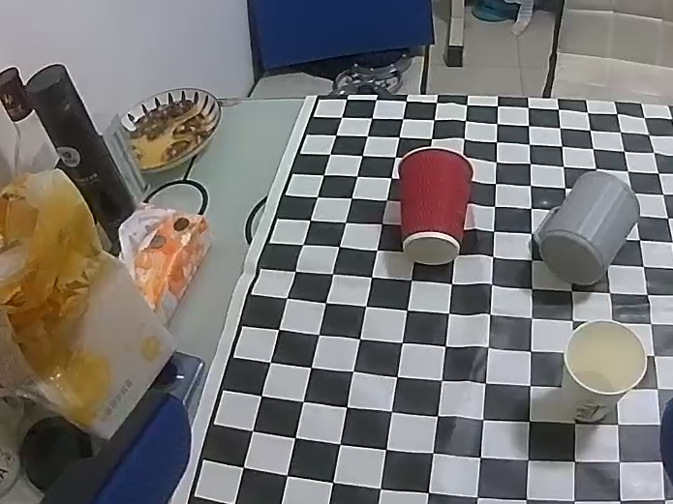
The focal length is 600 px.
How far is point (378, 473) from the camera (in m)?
0.52
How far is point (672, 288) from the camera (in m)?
0.64
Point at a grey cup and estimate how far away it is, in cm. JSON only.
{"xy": [586, 213], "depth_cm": 61.6}
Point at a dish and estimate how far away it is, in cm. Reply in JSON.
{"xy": [172, 129], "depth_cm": 83.6}
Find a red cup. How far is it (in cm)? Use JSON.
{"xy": [436, 203], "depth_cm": 64.7}
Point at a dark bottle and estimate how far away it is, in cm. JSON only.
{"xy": [80, 138], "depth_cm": 57.5}
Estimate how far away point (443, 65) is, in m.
2.18
